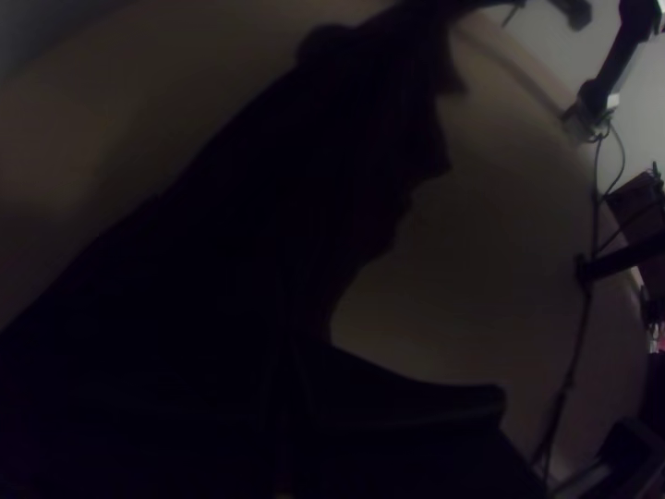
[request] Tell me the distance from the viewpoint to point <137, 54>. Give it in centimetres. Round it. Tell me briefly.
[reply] The range from the camera to point <137, 54> is 26 centimeters.
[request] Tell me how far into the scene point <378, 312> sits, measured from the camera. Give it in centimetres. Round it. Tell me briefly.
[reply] Point <378, 312> appears at a camera distance of 24 centimeters.
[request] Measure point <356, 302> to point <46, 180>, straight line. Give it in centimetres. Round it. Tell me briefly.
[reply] The real-world distance between point <356, 302> and point <46, 180> is approximately 29 centimeters.
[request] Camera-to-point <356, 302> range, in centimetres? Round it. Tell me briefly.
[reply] The range from the camera to point <356, 302> is 24 centimeters.
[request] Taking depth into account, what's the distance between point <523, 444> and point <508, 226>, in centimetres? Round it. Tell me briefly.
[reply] Going straight from point <523, 444> to point <508, 226> covers 23 centimeters.
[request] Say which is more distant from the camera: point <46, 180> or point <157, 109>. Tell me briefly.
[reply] Of point <46, 180> and point <157, 109>, the more remote from the camera is point <157, 109>.
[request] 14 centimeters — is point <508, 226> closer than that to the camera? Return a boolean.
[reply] False
